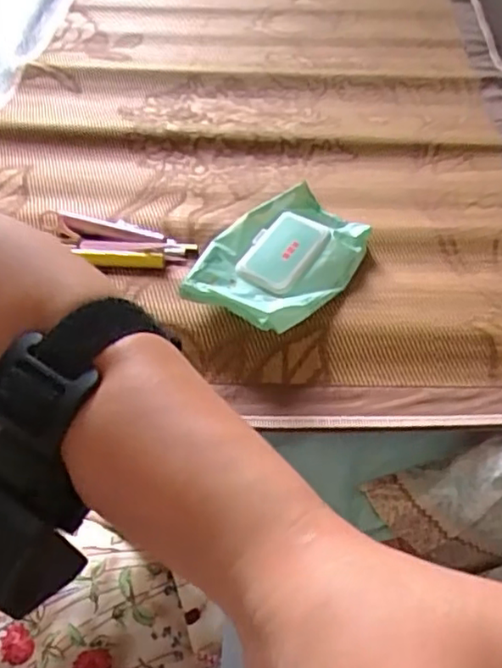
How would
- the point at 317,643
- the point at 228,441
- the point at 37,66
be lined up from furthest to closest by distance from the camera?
1. the point at 37,66
2. the point at 228,441
3. the point at 317,643

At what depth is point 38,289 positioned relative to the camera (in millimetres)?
225

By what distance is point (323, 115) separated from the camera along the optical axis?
2.782 ft

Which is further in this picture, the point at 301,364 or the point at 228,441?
the point at 301,364

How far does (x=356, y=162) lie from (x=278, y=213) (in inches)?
7.19

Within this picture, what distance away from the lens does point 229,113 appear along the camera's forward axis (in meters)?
0.86

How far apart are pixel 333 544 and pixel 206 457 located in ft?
0.15

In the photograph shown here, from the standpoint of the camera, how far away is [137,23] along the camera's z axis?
109.2 cm

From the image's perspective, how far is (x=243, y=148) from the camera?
80.5 cm

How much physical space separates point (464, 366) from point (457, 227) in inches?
7.63

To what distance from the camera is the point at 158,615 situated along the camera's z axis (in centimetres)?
42.4

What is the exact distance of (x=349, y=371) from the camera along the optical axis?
573mm

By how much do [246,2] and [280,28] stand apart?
0.13m

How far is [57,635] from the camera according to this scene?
1.320ft

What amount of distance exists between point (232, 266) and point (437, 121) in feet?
1.35

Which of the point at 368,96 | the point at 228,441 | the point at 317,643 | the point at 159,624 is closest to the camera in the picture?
the point at 317,643

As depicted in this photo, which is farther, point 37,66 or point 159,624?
point 37,66

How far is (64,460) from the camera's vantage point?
20.7 cm

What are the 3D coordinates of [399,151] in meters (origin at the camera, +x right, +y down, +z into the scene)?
(0.191, -0.234, 0.782)

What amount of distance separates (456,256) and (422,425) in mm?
221

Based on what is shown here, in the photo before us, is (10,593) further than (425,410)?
No

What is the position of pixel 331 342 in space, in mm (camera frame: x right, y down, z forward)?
(78, 8, 586)

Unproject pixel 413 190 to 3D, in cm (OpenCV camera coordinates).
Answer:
(19.6, -17.4, 73.4)
